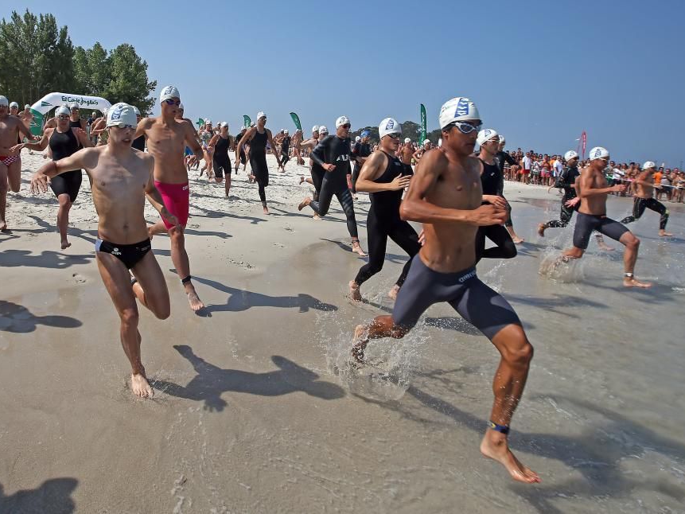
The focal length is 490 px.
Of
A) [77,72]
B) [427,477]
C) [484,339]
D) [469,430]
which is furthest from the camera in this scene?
[77,72]

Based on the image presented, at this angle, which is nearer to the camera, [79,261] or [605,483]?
[605,483]

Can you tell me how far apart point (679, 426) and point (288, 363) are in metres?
2.95

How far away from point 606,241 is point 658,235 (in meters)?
2.44

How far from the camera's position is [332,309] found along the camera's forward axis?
543 centimetres

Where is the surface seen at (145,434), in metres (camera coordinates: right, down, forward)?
(-1.20, 1.07, 2.95)

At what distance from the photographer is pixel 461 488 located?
2760mm

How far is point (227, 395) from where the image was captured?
3.45 meters

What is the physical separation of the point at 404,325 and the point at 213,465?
5.04 feet

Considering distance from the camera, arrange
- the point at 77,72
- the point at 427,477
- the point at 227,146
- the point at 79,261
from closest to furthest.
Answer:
the point at 427,477 → the point at 79,261 → the point at 227,146 → the point at 77,72

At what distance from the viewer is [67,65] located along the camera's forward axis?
156ft

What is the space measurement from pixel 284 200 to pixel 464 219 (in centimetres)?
1069

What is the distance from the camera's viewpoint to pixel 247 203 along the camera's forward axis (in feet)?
39.0

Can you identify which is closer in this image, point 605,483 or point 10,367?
point 605,483

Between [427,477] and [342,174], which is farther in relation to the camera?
[342,174]

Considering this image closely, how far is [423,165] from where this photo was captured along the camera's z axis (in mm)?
3080

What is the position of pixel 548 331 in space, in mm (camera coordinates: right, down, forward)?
(2254, 814, 5434)

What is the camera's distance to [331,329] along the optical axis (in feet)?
16.0

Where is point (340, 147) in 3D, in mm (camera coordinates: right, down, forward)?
(-29, -1771, 7943)

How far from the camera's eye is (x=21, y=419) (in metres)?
2.99

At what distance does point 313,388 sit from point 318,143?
5.26m

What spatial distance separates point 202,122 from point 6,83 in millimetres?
26818

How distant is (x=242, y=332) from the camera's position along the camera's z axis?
15.0 ft
